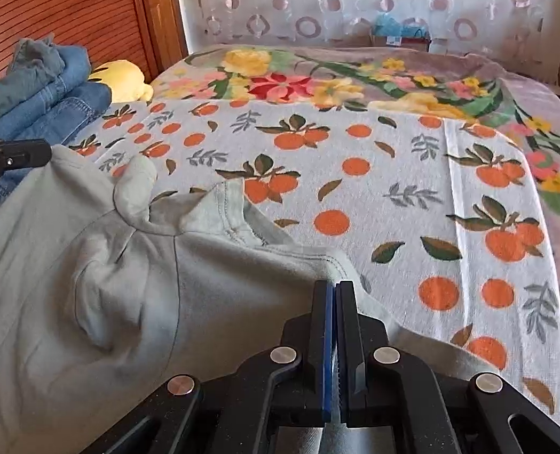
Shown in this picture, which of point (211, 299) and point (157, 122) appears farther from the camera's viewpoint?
point (157, 122)

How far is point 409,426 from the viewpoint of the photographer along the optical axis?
0.05 meters

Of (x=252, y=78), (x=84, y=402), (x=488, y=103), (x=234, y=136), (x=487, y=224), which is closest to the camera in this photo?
(x=84, y=402)

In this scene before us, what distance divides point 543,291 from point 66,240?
27.7 centimetres

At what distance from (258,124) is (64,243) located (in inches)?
7.13

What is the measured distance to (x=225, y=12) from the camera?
1793 mm

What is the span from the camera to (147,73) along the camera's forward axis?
3.770 feet

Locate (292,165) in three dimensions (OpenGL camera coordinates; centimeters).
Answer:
(0.8, 4.2, -22.4)

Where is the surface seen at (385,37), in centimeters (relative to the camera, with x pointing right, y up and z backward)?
(53.4, 101.4, -148.0)

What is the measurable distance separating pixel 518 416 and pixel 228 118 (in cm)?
29.5

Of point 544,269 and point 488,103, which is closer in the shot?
point 544,269

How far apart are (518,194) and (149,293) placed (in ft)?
0.74

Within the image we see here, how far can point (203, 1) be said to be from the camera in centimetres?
177.0

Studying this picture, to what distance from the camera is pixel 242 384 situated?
0.07m

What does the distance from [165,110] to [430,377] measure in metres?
0.34

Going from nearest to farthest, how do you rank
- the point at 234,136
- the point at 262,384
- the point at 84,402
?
1. the point at 262,384
2. the point at 84,402
3. the point at 234,136

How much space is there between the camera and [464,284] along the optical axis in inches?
5.59

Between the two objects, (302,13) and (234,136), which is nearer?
(234,136)

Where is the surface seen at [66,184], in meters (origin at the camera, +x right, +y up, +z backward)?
(-0.149, 0.026, -0.192)

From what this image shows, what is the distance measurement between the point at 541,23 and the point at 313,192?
2037mm

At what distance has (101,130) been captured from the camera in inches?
12.65

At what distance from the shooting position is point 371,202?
190 mm

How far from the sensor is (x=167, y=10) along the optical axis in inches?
68.46
